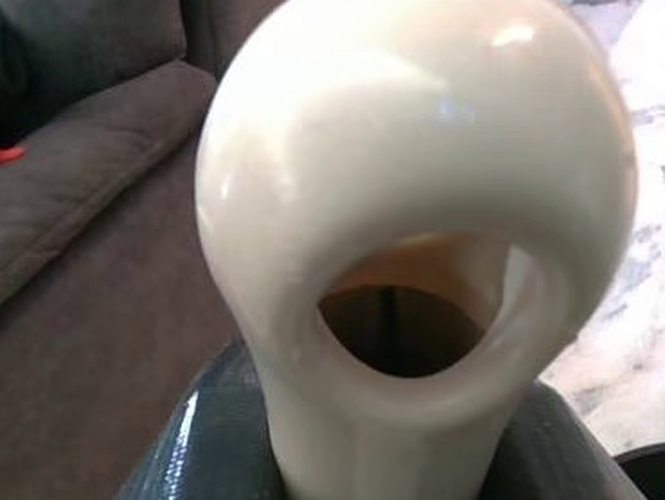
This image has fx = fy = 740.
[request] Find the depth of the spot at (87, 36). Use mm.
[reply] 867 millimeters
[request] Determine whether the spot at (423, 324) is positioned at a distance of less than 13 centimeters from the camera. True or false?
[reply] true
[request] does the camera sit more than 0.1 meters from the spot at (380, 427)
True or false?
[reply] false
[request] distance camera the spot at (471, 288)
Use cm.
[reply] 6.6 centimeters
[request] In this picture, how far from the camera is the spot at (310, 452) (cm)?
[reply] 6.1 centimeters
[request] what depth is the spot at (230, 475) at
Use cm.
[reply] 6.1 centimeters
